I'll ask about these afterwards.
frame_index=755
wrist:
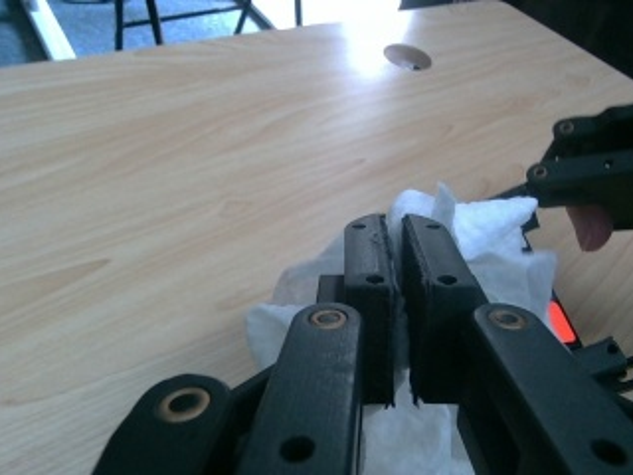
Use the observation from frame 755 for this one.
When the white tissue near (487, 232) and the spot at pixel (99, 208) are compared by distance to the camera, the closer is the white tissue near (487, 232).
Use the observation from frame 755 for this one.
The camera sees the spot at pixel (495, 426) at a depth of 7 cm.
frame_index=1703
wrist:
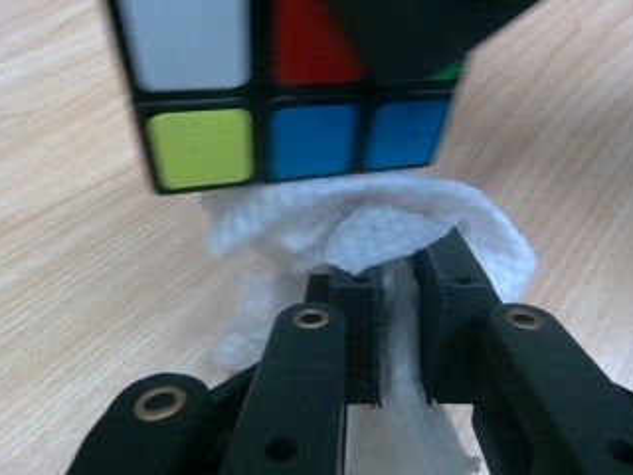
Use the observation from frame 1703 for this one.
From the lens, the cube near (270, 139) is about 7 cm away.
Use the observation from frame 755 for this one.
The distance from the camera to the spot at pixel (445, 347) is 8 cm.
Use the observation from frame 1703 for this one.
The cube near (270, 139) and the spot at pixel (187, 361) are 9 cm apart.
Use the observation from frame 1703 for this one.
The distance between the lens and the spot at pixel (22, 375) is 14 cm.
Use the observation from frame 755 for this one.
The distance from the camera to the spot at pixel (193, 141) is 30 cm.
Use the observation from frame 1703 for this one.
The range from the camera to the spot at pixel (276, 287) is 13 cm.
